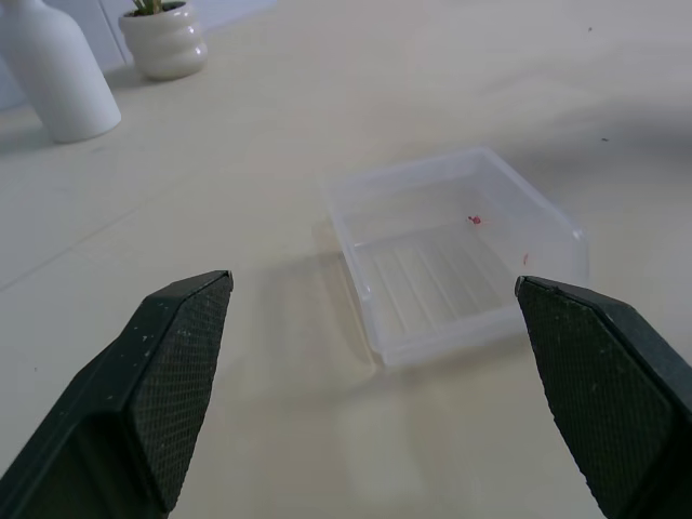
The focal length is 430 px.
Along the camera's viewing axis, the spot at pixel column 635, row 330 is 6.8 cm out.
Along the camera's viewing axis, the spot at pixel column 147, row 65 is 55.1 cm out.
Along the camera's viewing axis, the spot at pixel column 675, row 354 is 6.4 cm out.
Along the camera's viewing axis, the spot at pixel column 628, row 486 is 6.4 cm out.
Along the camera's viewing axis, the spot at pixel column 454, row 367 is 18.0 cm out.
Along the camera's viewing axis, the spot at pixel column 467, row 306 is 20.9 cm out.
